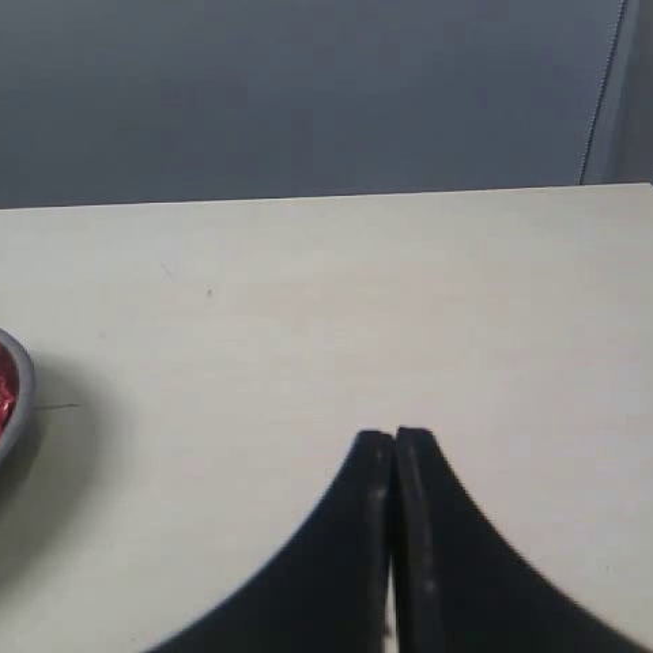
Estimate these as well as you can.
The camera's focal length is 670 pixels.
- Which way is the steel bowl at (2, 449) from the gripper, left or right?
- Left
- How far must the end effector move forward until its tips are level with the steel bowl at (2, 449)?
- 0.185 m
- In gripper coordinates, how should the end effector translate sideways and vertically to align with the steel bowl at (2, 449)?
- 0.191 m to the left / 0.113 m down
